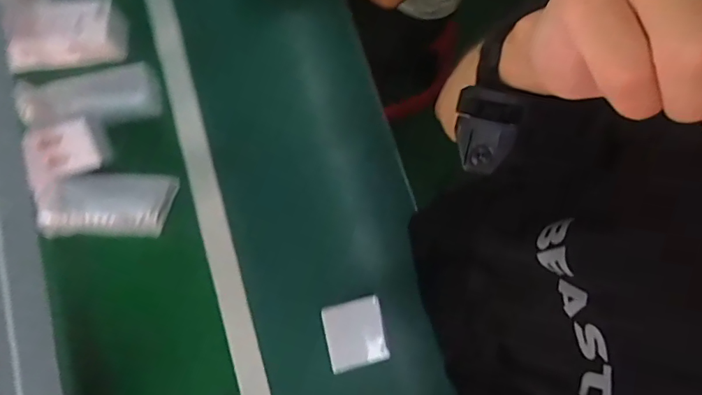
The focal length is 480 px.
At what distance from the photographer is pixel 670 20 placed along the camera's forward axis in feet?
0.411

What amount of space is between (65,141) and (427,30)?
76.3 cm

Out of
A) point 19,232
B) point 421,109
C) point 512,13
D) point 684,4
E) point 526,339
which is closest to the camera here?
point 684,4

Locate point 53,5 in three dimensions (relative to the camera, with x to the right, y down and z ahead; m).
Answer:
(-0.457, -0.297, 0.774)

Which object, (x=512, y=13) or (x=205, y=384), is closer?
(x=205, y=384)

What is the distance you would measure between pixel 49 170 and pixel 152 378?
1.105 feet

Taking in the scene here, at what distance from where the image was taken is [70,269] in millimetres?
725

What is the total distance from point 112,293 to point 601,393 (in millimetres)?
663

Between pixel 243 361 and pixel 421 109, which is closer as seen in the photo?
pixel 243 361

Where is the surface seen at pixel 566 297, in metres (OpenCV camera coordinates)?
(0.154, 0.071, 0.335)

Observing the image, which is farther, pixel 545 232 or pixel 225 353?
pixel 225 353

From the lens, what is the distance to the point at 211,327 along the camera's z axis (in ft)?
2.528

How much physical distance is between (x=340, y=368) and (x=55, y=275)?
0.434 metres

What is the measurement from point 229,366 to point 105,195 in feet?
1.056

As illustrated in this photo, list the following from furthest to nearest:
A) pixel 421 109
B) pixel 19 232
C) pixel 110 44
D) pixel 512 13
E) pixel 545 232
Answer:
pixel 421 109, pixel 512 13, pixel 110 44, pixel 19 232, pixel 545 232

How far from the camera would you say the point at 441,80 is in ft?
4.067

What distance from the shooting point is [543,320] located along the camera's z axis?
382 mm

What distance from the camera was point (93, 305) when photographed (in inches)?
28.44

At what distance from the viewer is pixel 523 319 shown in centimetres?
41.6

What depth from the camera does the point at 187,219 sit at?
0.795 metres

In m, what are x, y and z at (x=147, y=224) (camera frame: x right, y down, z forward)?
(-0.306, 0.040, 0.763)

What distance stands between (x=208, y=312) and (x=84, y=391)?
0.591ft

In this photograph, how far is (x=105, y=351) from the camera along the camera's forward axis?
71.2cm
